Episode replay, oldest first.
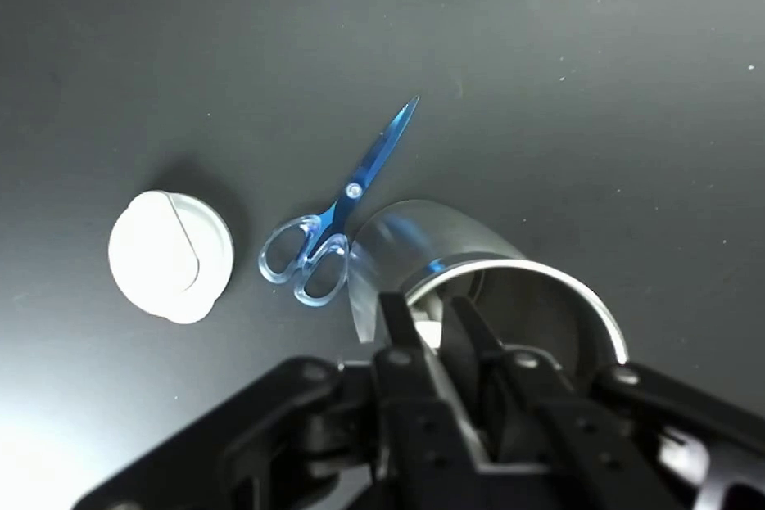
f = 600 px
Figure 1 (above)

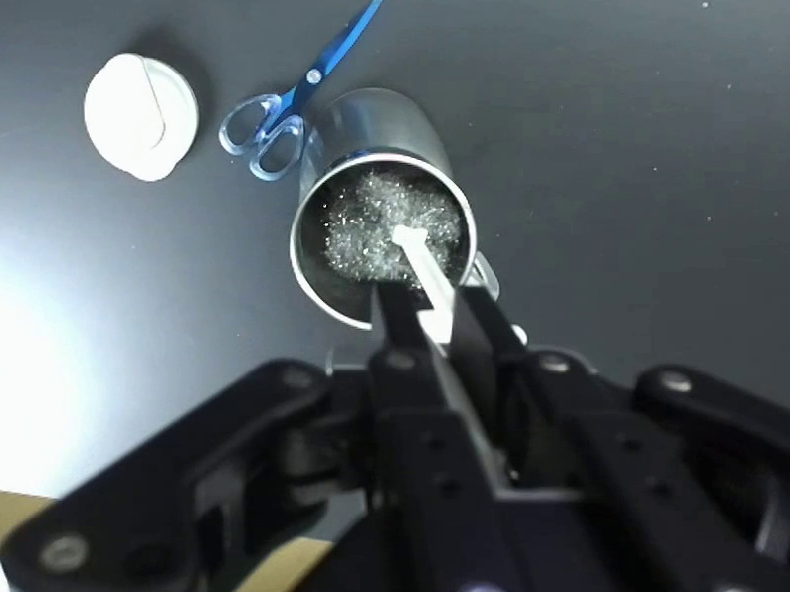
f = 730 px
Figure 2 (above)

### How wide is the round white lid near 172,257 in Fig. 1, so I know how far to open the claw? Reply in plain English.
To fit around the round white lid near 172,257 in Fig. 1, the fingers should spread 88 millimeters.

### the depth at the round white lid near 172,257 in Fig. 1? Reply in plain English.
The depth at the round white lid near 172,257 in Fig. 1 is 418 millimeters.

